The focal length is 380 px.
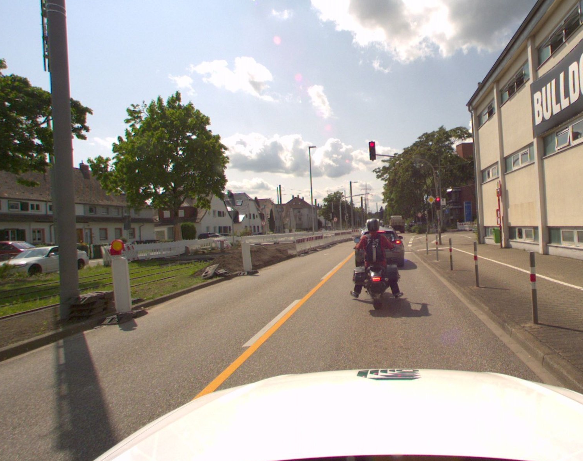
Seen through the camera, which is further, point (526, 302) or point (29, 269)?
point (29, 269)

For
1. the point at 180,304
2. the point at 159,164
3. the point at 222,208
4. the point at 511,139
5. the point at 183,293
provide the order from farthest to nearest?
the point at 222,208 > the point at 159,164 > the point at 511,139 > the point at 183,293 > the point at 180,304

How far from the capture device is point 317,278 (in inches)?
441

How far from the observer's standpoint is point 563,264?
9195 mm

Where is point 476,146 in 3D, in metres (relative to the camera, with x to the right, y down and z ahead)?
(10.81, -4.90, 20.27)

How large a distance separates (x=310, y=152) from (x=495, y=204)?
18865mm

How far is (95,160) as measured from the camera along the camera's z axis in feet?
99.1

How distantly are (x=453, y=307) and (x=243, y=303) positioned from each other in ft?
14.1

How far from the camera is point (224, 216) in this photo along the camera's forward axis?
7460 centimetres

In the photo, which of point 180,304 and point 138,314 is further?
point 180,304

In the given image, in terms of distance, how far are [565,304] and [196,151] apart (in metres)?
26.7

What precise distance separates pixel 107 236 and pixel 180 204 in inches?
916

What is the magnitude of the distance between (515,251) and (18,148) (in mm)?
20444

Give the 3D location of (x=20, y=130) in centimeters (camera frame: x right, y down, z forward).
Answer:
(-1116, -424, 1949)

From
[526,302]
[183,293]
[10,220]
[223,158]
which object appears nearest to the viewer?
[526,302]

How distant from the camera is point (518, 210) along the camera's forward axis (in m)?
14.5

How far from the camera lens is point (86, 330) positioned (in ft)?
25.3

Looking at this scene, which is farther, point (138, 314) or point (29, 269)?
point (29, 269)

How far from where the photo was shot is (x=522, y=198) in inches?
549

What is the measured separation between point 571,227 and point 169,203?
2609cm

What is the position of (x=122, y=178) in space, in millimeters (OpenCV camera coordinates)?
(-10679, -3430, 28660)

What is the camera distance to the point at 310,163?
3354 centimetres

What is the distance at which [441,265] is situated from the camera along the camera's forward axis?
11.7 m
